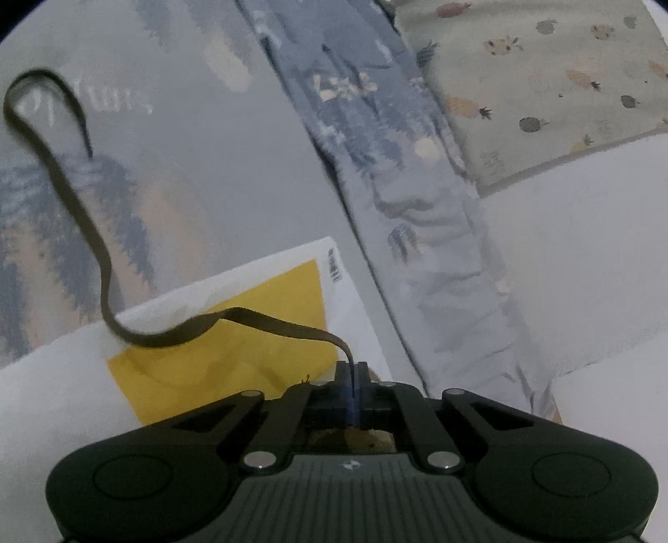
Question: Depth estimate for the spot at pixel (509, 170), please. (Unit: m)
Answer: 1.034m

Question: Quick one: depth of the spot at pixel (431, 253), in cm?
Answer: 70.6cm

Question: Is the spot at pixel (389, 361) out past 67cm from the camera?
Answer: no

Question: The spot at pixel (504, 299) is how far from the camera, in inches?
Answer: 41.6in

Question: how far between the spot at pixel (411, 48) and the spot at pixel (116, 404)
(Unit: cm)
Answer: 131.1cm

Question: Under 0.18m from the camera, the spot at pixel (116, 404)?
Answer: yes

